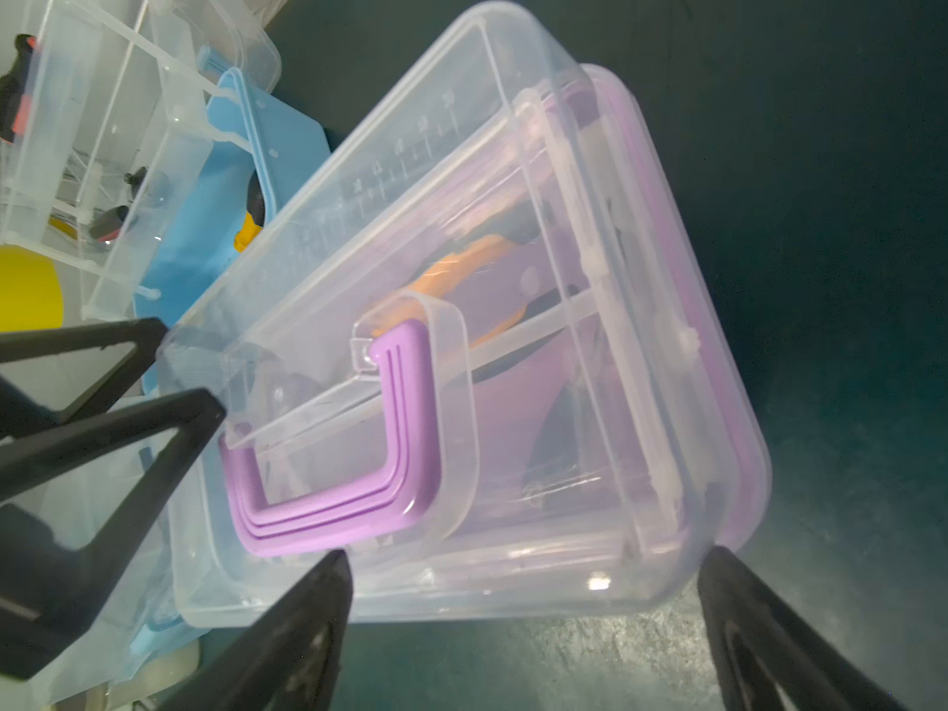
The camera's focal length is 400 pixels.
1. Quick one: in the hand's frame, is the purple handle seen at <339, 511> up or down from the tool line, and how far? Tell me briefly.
You'd move 20 millimetres down.
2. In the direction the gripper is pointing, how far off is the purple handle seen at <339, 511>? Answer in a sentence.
The forward offset of the purple handle seen at <339, 511> from the gripper's fingertips along the gripper's pointing direction is 38 millimetres.
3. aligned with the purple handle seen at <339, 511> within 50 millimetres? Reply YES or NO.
NO
